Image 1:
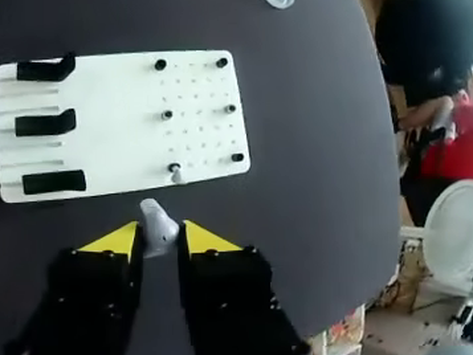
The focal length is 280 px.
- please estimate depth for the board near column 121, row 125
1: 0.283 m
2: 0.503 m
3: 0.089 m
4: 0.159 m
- 1
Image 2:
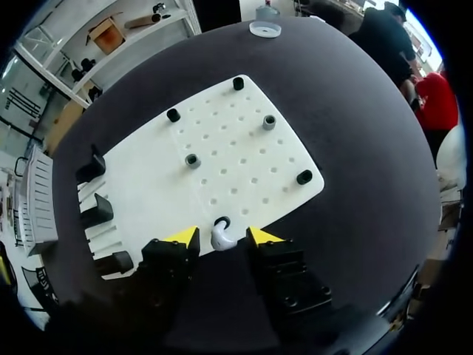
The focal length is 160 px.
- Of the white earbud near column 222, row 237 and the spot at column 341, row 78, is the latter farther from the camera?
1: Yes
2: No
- 1
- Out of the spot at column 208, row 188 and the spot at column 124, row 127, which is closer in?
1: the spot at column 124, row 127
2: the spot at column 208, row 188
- 2
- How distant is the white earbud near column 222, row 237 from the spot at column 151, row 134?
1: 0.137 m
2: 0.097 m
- 1
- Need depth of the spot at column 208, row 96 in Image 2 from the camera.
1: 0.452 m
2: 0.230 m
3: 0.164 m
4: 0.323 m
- 3
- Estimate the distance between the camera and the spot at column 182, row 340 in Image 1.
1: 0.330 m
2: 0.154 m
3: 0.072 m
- 1
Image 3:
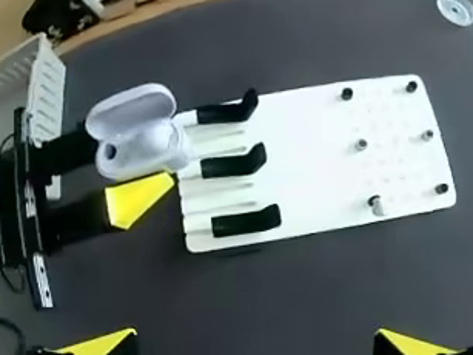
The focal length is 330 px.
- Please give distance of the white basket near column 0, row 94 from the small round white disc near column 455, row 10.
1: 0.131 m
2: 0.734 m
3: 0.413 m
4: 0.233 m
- 2
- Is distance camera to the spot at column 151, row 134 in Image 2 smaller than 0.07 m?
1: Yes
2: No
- 2
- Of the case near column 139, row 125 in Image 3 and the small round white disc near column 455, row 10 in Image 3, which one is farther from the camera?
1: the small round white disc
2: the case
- 1
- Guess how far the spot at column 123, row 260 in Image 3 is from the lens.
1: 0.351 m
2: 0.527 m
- 1
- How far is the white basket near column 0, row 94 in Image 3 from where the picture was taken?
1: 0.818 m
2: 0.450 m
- 2
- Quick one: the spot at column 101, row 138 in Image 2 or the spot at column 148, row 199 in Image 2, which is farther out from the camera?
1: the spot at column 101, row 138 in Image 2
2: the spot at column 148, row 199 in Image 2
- 1
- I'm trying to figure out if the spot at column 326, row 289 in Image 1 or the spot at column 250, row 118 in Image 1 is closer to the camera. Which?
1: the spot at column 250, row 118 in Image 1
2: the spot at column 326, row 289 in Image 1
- 1
